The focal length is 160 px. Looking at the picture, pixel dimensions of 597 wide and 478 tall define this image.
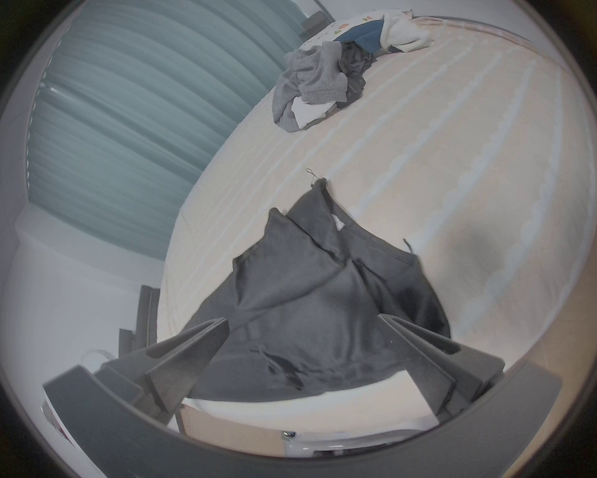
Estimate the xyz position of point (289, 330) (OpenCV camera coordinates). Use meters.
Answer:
(-0.010, 0.104, 0.170)

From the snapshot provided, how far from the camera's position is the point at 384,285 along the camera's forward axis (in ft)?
0.425

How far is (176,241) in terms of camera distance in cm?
86.2

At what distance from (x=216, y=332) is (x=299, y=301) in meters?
0.110

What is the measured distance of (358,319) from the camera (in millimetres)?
131

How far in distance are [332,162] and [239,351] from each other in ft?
1.057

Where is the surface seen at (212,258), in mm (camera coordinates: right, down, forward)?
(-224, 50, 391)

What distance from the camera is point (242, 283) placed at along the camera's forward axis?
24.8cm

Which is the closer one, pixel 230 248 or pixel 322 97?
pixel 322 97

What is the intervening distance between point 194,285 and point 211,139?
1379 millimetres

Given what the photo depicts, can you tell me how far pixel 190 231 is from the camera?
2.216 ft

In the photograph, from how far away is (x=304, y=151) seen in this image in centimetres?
29.0

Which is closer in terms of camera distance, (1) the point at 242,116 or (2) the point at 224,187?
(2) the point at 224,187

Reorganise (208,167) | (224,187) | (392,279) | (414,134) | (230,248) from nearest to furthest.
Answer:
1. (392,279)
2. (414,134)
3. (230,248)
4. (224,187)
5. (208,167)

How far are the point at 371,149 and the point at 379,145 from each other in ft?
0.041

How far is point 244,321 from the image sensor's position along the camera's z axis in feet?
0.727

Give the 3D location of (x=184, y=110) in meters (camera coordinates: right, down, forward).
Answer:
(-0.942, -1.067, 0.925)

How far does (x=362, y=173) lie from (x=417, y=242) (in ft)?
0.365

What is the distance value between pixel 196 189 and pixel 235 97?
0.833 meters

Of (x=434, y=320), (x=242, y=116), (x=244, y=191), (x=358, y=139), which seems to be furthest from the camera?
(x=242, y=116)

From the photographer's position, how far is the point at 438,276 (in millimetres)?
107

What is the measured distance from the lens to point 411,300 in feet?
0.360

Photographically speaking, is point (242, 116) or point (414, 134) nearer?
point (414, 134)
